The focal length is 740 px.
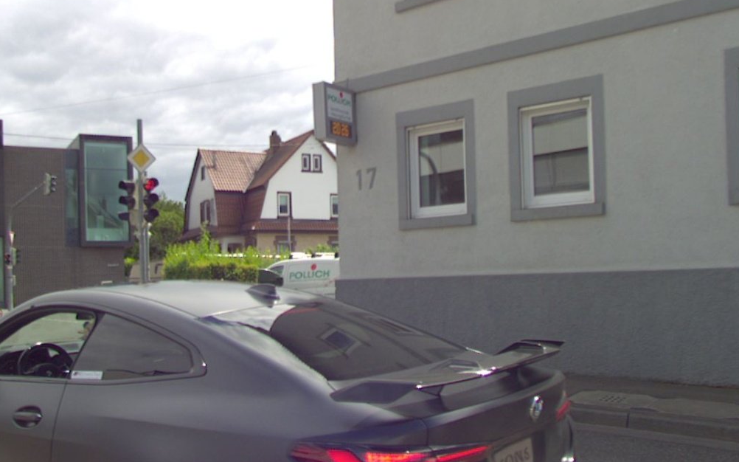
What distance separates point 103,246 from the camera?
40014mm

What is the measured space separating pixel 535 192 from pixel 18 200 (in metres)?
35.2

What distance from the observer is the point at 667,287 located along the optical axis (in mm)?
8918

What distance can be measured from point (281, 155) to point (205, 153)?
17.0 feet

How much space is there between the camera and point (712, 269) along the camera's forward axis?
28.8 feet

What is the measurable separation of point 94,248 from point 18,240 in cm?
415

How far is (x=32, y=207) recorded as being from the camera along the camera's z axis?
126ft

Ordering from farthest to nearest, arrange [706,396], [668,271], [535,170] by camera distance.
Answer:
[535,170]
[668,271]
[706,396]

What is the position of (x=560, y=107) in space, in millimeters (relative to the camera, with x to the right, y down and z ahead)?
(2336, -1500, 9873)

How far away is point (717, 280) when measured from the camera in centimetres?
867

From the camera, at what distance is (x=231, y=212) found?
153ft

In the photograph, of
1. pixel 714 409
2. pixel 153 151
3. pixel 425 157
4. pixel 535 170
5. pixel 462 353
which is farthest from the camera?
pixel 153 151

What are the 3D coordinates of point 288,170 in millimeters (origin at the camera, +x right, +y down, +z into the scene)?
(-5191, -3669, 46429)

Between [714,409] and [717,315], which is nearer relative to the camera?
[714,409]

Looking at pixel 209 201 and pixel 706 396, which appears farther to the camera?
pixel 209 201

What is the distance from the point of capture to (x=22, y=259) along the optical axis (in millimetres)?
37905

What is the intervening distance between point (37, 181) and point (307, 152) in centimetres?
1677

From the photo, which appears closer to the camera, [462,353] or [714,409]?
[462,353]

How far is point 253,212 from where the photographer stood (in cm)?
4573

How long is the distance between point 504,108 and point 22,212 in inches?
1370

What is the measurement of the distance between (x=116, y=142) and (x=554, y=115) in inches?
1392

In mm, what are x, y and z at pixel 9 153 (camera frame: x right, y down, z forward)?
(-19715, -4229, 38071)

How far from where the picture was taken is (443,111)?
10544 mm
